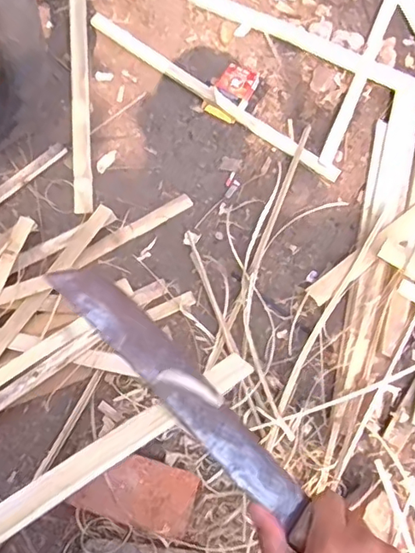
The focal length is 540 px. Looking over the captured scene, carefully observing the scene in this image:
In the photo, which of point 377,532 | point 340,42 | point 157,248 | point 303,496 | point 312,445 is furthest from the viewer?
point 340,42

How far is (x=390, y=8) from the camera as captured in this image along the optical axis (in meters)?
1.039

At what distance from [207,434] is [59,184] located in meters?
0.611

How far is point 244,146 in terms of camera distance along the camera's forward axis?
927 millimetres

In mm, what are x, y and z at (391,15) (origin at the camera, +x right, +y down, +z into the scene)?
(345, -488, 1032)

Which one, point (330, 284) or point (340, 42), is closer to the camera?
point (330, 284)

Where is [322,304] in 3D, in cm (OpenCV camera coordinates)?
(17.5, 4.3, 81.9)

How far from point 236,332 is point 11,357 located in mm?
333

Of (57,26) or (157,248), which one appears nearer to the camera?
(157,248)

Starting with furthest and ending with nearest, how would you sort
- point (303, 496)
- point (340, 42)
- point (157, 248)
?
1. point (340, 42)
2. point (157, 248)
3. point (303, 496)

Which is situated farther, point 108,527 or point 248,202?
point 248,202

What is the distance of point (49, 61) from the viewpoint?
96.4cm

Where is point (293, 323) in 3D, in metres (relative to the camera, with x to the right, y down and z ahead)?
(0.132, 0.074, 0.825)

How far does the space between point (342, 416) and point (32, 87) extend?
62.4 cm

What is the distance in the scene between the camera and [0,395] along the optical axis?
2.428 ft

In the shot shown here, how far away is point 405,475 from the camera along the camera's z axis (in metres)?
0.752

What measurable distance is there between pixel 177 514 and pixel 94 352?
9.70 inches

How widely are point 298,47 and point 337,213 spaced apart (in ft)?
1.097

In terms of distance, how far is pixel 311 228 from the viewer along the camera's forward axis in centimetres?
88.2

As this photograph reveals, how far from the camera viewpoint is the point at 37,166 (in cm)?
89.8

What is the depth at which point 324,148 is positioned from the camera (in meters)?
0.922

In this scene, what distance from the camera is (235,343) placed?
2.654 feet

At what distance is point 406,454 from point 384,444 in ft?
0.115
